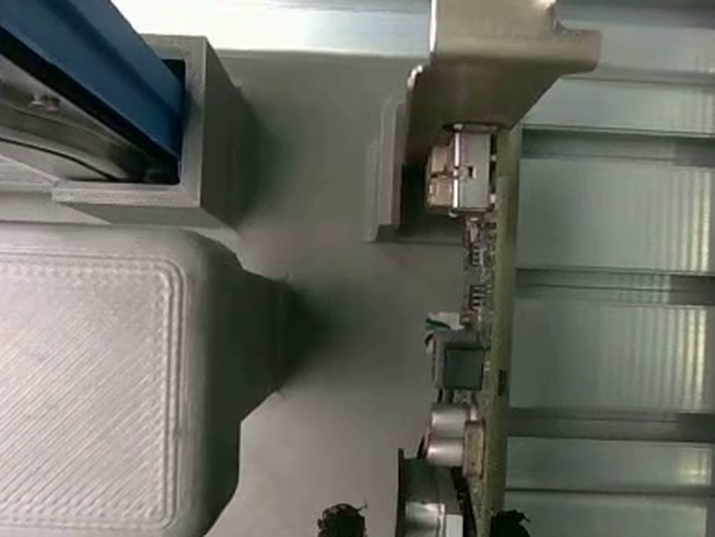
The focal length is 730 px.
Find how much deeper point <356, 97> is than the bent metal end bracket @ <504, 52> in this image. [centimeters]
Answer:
12
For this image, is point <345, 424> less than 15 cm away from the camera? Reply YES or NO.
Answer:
NO
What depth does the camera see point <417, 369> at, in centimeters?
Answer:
20
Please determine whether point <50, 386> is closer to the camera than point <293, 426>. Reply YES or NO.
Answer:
YES
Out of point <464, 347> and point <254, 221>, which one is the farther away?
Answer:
point <254, 221>
